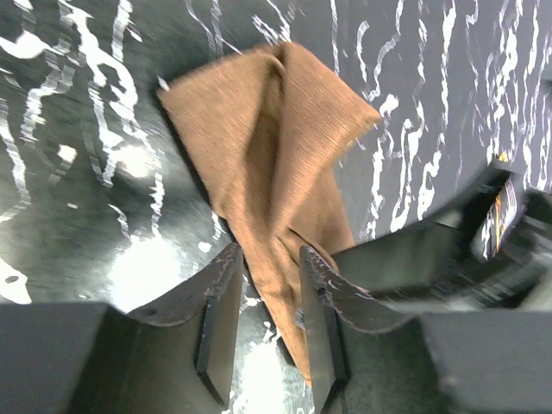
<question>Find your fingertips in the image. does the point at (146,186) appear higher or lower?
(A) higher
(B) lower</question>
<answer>A</answer>
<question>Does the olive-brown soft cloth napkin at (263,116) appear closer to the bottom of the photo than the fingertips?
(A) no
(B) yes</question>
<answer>A</answer>
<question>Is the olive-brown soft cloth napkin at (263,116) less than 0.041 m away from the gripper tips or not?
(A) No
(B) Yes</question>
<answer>A</answer>
